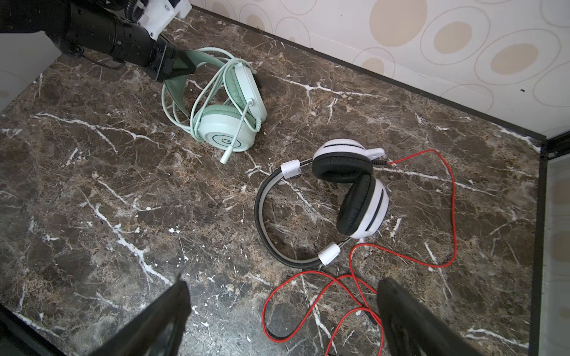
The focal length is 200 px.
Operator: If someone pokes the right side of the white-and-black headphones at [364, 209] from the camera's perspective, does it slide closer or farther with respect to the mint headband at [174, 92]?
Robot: closer
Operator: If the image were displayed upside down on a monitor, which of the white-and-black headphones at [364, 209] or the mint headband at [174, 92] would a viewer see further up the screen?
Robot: the white-and-black headphones
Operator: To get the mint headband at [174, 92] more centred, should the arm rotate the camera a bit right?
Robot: no
